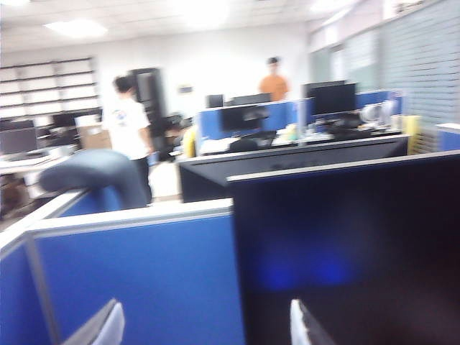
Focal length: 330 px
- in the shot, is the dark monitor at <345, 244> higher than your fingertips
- Yes.
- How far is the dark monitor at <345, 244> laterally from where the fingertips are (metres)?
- 0.166 m right.
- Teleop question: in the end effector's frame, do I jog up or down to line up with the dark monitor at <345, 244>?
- Down.
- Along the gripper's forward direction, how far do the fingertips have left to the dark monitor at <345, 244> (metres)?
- 0.305 m.
